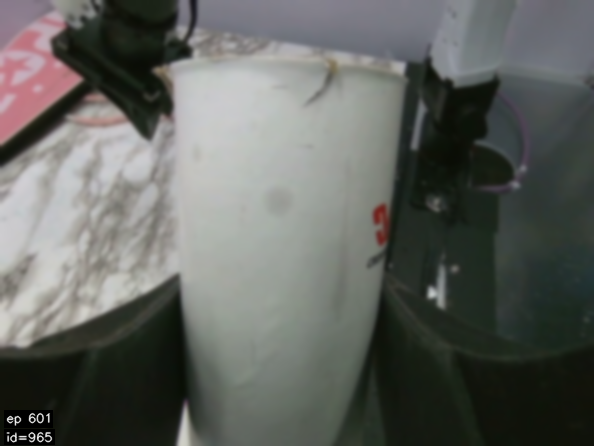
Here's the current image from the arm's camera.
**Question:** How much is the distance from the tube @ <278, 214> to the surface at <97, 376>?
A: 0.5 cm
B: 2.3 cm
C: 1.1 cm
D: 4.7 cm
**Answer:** D

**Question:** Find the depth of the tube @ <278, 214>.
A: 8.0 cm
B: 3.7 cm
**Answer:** A

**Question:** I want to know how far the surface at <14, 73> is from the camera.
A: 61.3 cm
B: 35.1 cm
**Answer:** A

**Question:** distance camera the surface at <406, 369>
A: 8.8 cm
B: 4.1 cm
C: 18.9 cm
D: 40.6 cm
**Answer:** A

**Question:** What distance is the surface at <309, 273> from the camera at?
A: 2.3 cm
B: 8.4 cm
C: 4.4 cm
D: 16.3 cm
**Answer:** B

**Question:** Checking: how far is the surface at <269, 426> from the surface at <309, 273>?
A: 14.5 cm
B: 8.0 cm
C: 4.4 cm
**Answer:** C

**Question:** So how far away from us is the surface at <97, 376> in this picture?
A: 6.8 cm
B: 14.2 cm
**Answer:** A

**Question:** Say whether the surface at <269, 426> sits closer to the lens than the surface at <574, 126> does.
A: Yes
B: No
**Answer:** A

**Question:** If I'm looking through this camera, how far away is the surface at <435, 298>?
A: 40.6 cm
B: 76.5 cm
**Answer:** A

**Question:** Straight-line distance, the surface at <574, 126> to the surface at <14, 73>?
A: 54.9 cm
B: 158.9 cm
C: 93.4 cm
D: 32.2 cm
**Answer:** C

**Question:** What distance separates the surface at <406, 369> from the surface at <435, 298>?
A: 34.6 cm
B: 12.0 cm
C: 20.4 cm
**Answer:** A

